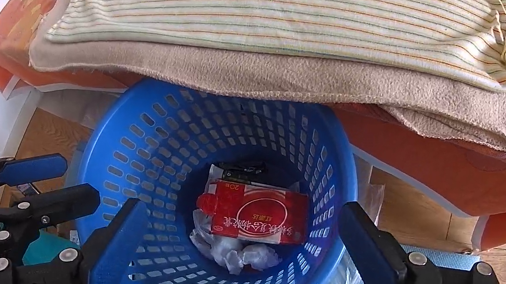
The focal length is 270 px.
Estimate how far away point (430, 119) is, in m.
0.13
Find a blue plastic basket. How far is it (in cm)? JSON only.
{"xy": [151, 138], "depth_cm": 30.5}
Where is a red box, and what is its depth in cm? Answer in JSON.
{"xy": [260, 218], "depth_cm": 34.7}
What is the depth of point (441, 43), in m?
0.13
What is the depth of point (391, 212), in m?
0.37
